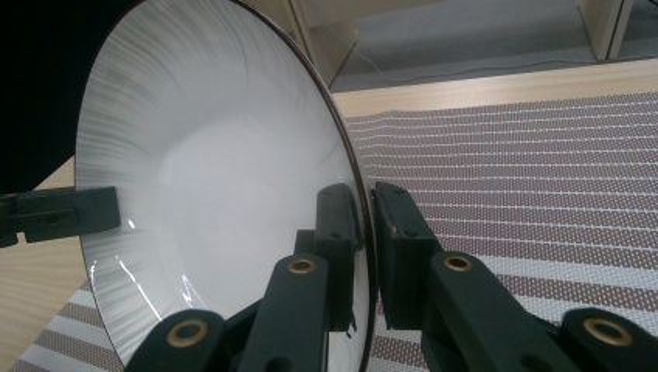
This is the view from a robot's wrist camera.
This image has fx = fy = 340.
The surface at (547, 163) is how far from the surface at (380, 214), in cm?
20.6 cm
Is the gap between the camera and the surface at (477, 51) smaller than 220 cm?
yes
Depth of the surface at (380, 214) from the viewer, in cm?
8.7 cm
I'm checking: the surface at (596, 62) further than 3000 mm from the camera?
no
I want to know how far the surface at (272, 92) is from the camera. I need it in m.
0.139 m
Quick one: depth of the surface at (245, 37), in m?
0.129 m
